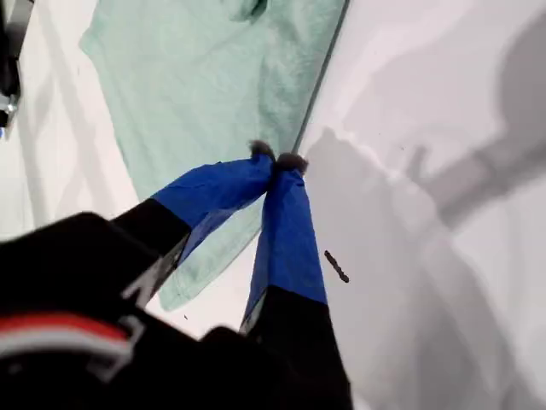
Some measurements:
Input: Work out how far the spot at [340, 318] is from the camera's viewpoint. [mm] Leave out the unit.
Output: 231
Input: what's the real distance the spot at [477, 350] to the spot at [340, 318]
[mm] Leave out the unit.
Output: 69
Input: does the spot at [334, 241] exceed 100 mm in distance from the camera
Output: yes
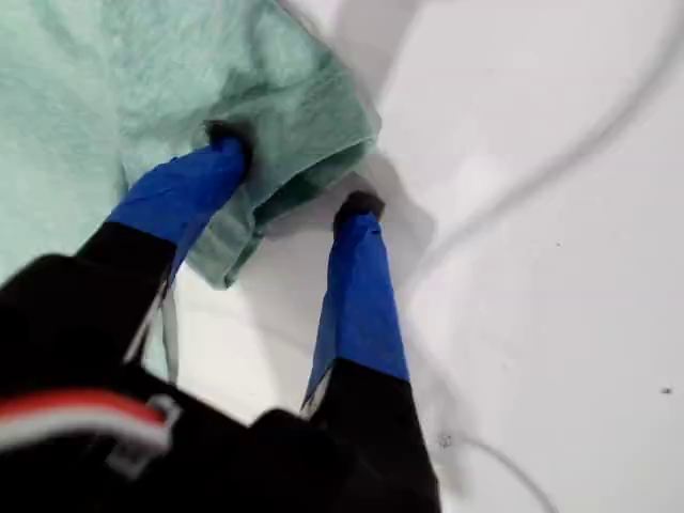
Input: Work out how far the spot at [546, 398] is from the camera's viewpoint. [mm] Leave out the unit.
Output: 193
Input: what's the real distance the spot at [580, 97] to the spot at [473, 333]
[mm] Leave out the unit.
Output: 90
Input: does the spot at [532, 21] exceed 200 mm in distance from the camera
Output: no
